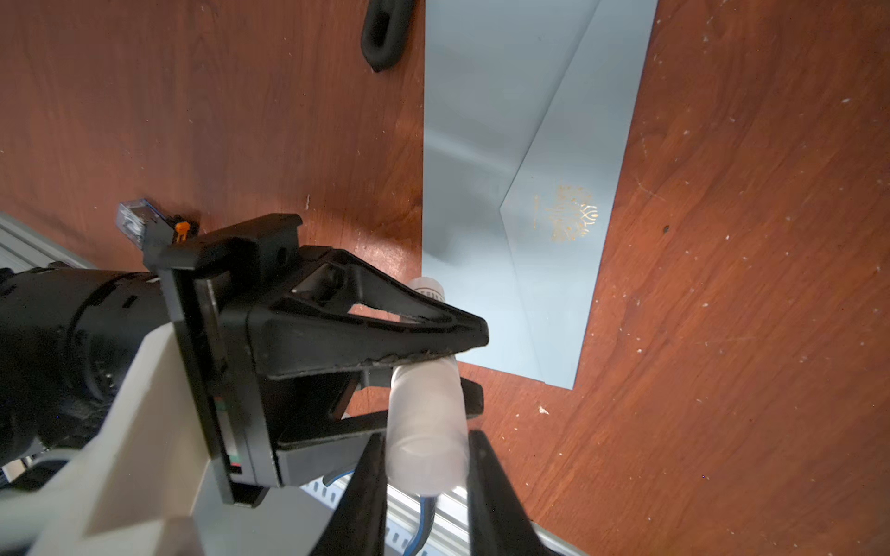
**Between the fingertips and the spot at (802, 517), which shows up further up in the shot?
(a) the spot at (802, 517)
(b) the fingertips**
b

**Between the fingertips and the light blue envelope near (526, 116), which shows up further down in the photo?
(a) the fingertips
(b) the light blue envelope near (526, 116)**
a

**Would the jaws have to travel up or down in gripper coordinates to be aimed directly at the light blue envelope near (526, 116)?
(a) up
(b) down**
a

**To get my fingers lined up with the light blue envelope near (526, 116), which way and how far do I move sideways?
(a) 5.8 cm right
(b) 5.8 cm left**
a

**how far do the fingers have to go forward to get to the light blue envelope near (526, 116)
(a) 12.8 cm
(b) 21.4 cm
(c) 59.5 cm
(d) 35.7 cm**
a

